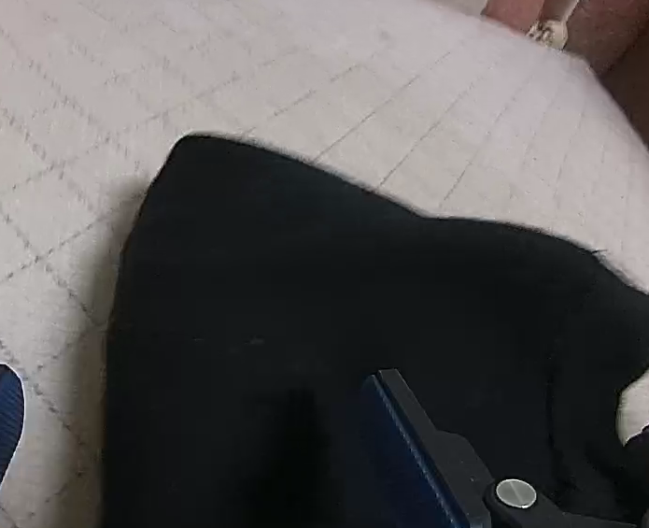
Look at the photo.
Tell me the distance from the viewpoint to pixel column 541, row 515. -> 7.5 cm from the camera.
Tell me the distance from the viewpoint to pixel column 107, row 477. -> 12.2 cm from the camera.
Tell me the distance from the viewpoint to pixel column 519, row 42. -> 62.5 cm from the camera.
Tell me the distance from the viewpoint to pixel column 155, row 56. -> 30.6 cm from the camera.
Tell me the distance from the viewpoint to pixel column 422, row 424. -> 9.9 cm from the camera.
